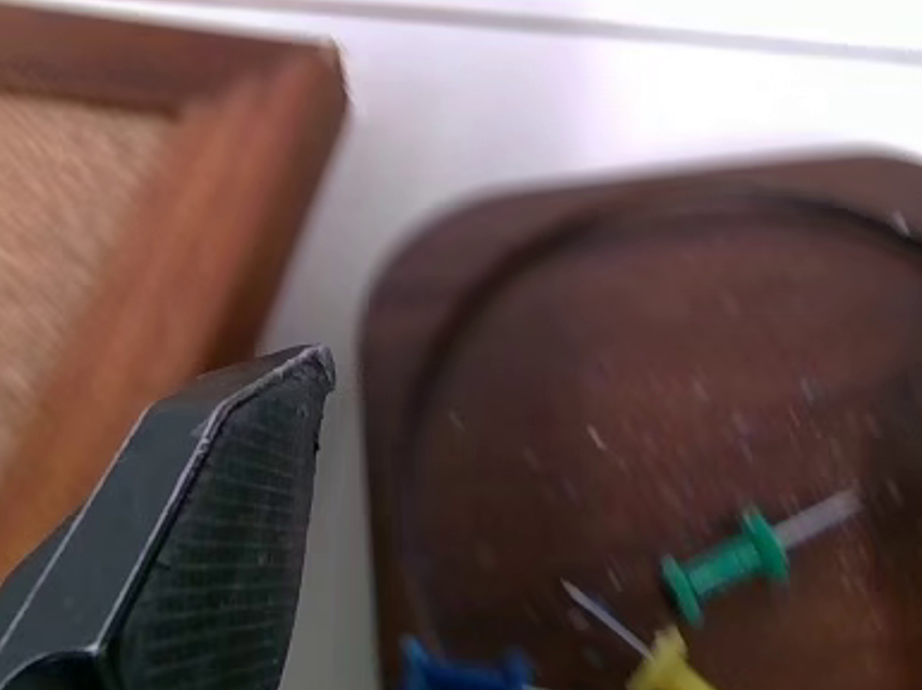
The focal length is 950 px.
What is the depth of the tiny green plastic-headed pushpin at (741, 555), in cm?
12.7
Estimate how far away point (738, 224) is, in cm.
14.5
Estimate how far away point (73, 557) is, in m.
0.06
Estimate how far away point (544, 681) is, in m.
0.11
